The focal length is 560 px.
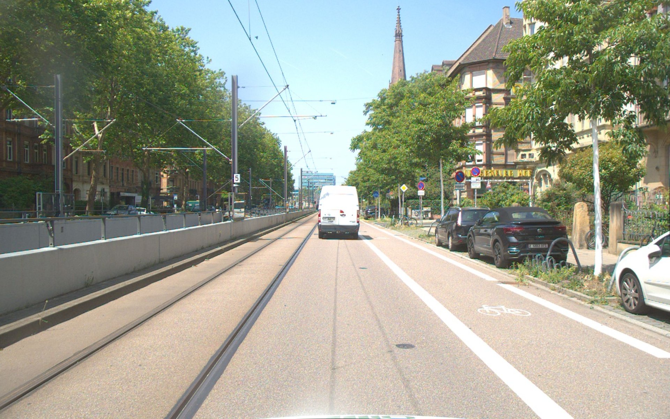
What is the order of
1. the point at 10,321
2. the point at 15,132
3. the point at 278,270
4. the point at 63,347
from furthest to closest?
1. the point at 15,132
2. the point at 278,270
3. the point at 10,321
4. the point at 63,347

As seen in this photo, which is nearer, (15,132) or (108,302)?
(108,302)

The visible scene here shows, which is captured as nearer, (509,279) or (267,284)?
(267,284)

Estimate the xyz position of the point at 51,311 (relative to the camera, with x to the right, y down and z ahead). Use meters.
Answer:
(-3.84, 1.34, 7.50)

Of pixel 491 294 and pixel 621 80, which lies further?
pixel 621 80

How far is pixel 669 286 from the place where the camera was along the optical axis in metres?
7.66

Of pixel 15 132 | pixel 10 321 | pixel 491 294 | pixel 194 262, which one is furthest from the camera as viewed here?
pixel 15 132

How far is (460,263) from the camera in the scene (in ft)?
53.1

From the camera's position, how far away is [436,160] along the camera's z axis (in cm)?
2663

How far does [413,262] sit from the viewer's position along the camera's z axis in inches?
639

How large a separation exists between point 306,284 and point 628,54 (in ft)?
23.7

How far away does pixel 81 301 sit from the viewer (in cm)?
830

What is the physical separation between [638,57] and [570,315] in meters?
6.04

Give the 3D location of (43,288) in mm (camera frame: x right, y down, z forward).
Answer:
(-4249, 1122, 8066)

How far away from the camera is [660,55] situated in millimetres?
9625

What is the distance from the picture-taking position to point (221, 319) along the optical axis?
770 centimetres

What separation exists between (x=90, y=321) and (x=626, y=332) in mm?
7116

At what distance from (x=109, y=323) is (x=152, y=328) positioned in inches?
28.3

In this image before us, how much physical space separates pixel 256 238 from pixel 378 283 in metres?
16.4

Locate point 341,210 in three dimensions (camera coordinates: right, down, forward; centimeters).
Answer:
(5, 17, 2658)

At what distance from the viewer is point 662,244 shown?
25.6ft

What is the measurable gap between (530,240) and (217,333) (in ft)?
31.9

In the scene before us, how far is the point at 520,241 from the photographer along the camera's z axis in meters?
14.2
